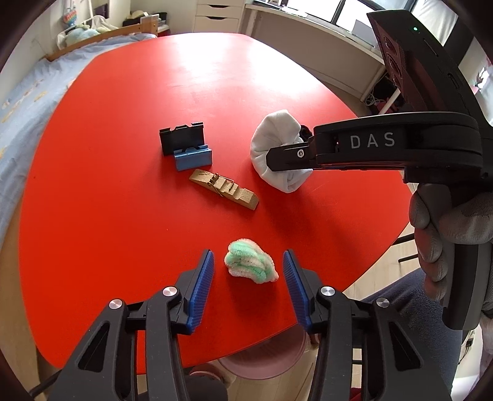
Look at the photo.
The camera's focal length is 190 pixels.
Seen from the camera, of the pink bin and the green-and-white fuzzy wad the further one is the pink bin.
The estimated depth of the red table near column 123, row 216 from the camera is 125 millimeters.
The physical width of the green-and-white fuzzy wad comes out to 22 millimeters.
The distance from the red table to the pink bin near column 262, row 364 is 451 millimeters.
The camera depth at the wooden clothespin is 147 millimeters.
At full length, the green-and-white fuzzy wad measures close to 33 millimeters.
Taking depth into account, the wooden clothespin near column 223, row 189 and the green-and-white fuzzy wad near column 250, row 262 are 63 millimeters apart.
